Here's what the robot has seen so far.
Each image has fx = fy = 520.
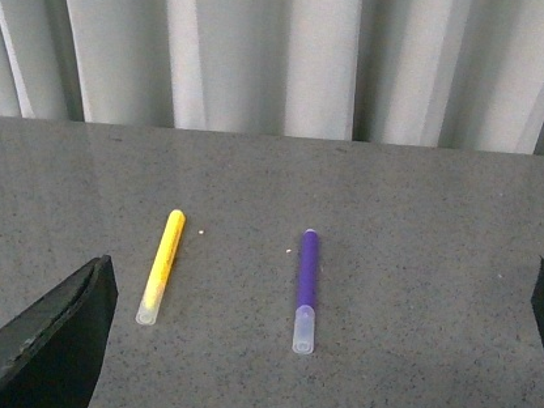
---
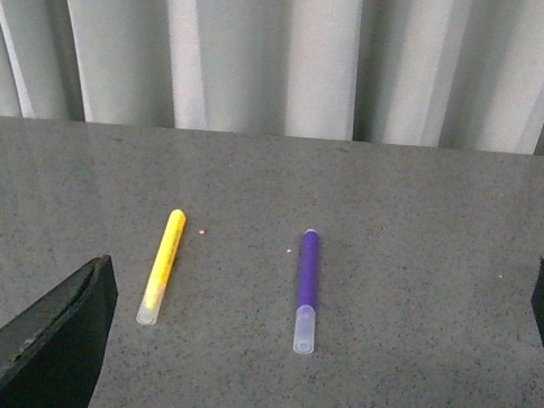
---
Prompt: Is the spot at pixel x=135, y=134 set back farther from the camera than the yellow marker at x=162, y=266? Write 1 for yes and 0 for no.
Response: 1

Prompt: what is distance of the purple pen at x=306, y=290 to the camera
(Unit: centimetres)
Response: 43.8 centimetres

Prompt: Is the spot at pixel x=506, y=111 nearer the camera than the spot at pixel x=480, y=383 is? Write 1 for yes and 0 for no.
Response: 0

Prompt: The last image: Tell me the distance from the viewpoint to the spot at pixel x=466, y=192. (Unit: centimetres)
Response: 58.7 centimetres

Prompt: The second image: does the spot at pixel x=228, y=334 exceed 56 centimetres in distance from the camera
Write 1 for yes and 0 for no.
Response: 0

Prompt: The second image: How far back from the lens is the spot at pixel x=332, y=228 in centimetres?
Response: 52.2 centimetres

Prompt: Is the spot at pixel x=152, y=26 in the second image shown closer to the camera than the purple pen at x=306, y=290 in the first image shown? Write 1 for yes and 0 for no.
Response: 0

